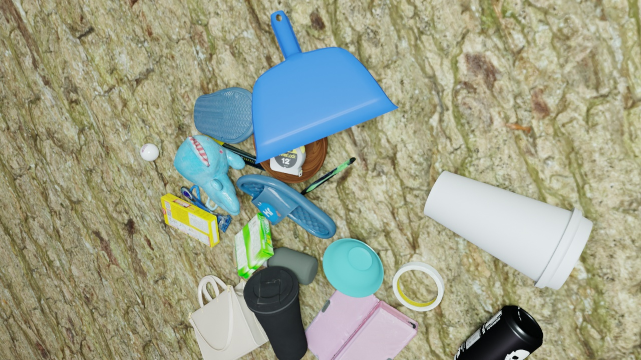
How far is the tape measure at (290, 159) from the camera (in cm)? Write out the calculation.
Opposite edges: (269, 159), (305, 159)
Actual span parallel to the image plane ≈ 6.3 cm
Span in the image = 305 - 269 = 36 px
Focal length ≈ 460 px
Depth = focal length · actual span / span in the image = 460 · 6.3 / 36 = 80.5 cm
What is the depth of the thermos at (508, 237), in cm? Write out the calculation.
Opposite edges: (432, 185), (578, 258)
Actual span parallel to the image plane ≈ 25.4 cm
Span in the image = √((578 - 432)² + (258 - 185)²) = 163 px
Depth = focal length · actual span / span in the image = 460 · 25.4 / 163 = 71.7 cm
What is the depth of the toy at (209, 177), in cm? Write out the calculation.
Opposite edges: (175, 155), (240, 211)
Actual span parallel to the image plane ≈ 16.9 cm
Span in the image = √((240 - 175)² + (211 - 155)²) = 86 px
Depth = focal length · actual span / span in the image = 460 · 16.9 / 86 = 90.4 cm
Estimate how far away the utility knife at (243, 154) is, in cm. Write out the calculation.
Opposite edges: (211, 137), (264, 170)
Actual span parallel to the image plane ≈ 12.8 cm
Span in the image = √((264 - 211)² + (170 - 137)²) = 62 px
Depth = focal length · actual span / span in the image = 460 · 12.8 / 62 = 95.0 cm
